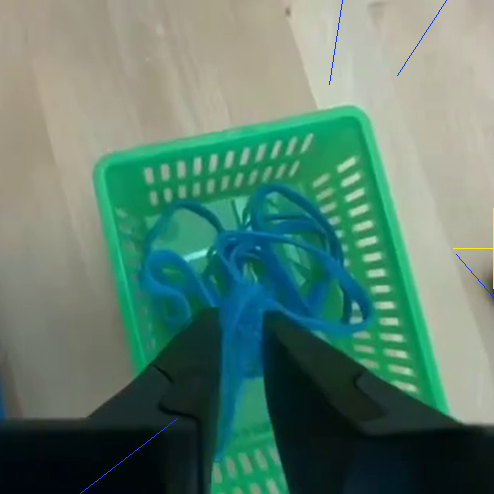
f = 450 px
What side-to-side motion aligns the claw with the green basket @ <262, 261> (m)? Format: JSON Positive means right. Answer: {"right_m": 0.018}
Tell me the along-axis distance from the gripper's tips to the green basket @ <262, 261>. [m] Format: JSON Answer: {"estimate_m": 0.105}
